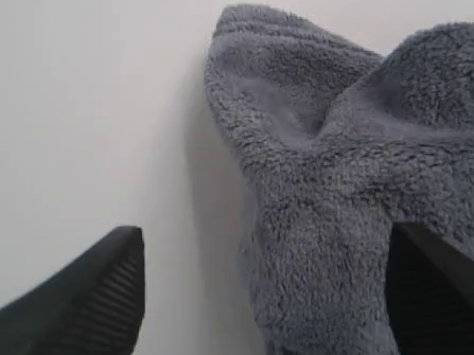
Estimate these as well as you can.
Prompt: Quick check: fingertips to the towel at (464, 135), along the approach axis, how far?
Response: 42 mm

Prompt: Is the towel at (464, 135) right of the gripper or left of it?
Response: right

